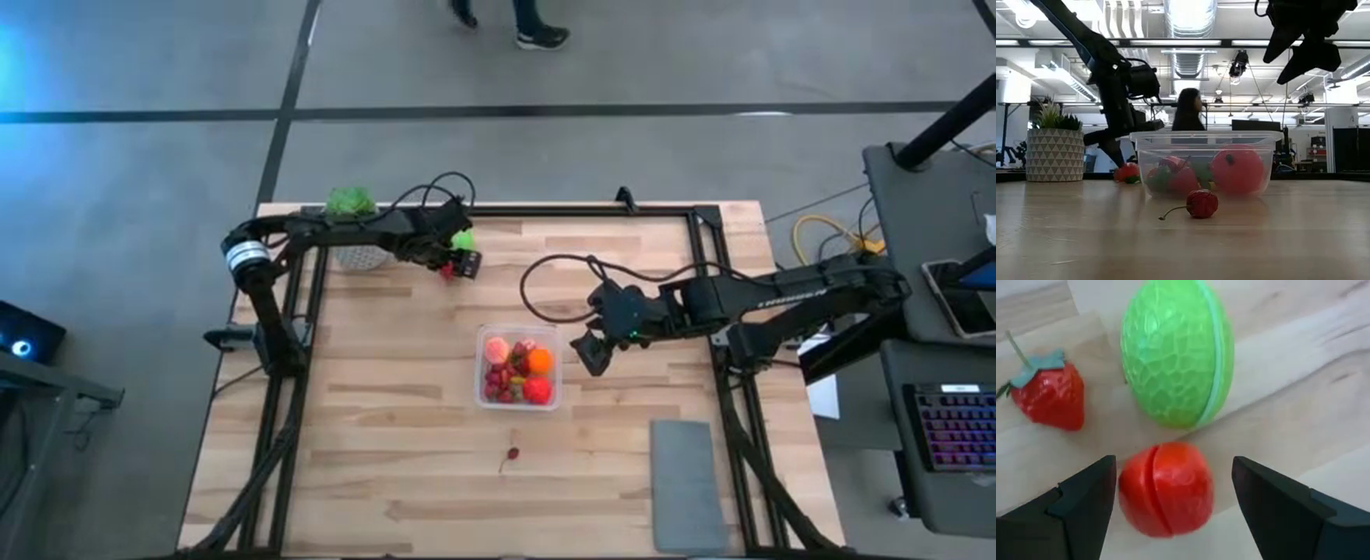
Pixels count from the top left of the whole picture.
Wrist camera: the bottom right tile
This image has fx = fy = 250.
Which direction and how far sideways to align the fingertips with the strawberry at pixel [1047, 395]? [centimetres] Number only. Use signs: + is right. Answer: -5
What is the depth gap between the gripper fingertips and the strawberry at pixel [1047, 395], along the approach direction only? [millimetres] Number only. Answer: 6
